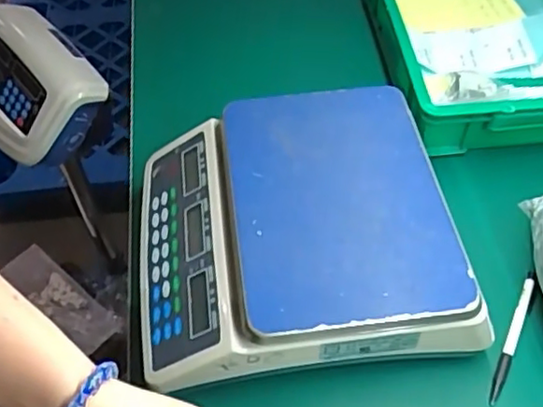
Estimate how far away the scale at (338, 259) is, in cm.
58.1
